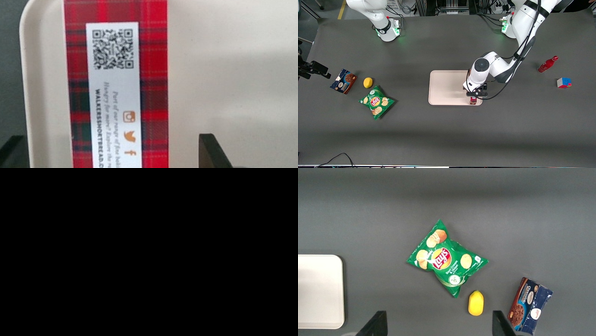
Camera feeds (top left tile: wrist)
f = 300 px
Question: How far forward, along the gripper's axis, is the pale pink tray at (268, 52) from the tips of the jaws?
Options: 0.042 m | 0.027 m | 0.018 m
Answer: 0.042 m

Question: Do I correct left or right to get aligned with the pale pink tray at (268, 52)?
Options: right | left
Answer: right

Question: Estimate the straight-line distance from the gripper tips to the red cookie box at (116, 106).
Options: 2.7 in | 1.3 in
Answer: 1.3 in

